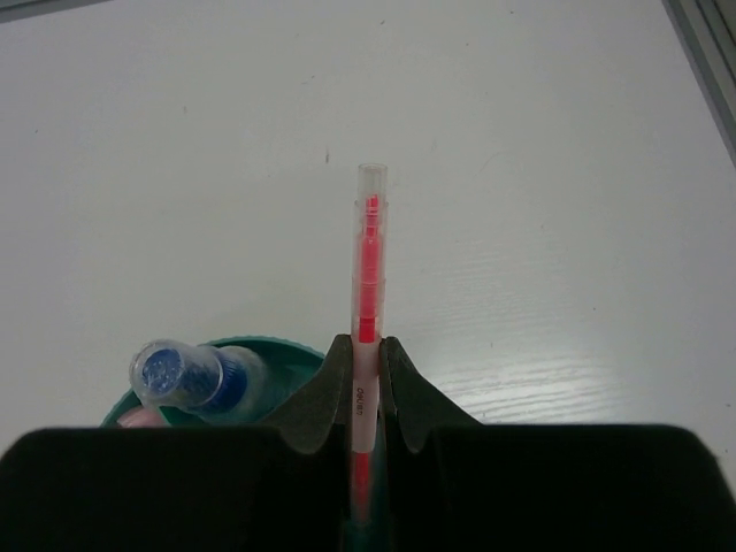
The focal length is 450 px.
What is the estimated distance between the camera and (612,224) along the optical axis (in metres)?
0.294

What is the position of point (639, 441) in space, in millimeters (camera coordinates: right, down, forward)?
(19, 12, 33)

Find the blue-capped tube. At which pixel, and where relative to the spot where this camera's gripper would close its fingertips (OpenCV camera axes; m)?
[184, 375], offset (-0.054, 0.006, -0.015)

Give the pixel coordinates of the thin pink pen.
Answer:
[367,266]

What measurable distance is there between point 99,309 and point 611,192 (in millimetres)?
365

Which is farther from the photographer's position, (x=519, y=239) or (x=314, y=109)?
(x=314, y=109)

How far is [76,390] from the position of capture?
0.997ft

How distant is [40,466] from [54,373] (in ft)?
1.135

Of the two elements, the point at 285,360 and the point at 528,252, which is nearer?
the point at 285,360

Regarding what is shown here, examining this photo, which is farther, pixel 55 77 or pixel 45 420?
pixel 55 77

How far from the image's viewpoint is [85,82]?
39.6 cm

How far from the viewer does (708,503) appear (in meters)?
0.030

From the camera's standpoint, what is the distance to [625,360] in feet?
0.874

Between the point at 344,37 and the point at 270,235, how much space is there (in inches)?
7.28

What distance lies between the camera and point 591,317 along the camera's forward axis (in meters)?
0.277

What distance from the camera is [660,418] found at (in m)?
0.254

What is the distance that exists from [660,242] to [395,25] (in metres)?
0.264

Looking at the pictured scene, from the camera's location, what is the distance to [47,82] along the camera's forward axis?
402 mm

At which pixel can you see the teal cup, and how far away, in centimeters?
[288, 349], 20.3 centimeters

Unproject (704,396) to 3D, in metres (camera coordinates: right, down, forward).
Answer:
(0.187, 0.065, 0.254)
